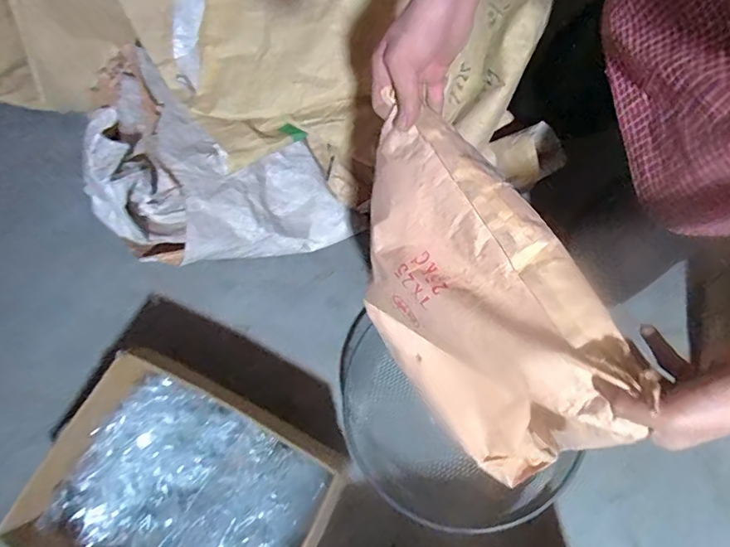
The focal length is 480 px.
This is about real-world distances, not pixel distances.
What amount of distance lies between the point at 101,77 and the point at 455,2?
77.5 centimetres

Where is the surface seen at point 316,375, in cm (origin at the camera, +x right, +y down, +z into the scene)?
(-9.3, 20.1, 96.0)

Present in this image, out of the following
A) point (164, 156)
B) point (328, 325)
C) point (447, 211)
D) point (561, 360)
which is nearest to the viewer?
point (561, 360)

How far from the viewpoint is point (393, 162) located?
1.581ft

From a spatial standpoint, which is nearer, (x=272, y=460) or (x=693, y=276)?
(x=272, y=460)

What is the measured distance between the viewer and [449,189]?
447mm

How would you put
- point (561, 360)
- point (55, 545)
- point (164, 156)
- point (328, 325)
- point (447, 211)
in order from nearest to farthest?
point (561, 360) < point (447, 211) < point (55, 545) < point (164, 156) < point (328, 325)

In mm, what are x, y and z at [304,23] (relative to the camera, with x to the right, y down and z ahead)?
(-109, -456, 897)

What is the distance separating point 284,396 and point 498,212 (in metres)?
0.640

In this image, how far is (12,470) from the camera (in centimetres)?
99.5

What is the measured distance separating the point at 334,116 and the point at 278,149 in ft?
0.416

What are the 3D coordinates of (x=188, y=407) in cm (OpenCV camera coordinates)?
(-28.1, 21.5, 80.6)

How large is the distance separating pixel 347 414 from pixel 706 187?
642 millimetres

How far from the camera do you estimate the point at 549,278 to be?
15.86 inches

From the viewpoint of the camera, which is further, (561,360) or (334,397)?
(334,397)

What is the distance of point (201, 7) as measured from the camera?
3.019 feet

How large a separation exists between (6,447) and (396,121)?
102.0cm

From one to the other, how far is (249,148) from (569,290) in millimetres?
702

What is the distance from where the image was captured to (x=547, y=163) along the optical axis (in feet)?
3.099

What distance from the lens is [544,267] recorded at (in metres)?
0.408

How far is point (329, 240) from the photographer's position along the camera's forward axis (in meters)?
1.032

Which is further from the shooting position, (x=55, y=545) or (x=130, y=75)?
(x=130, y=75)

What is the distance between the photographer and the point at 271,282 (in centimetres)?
100.9
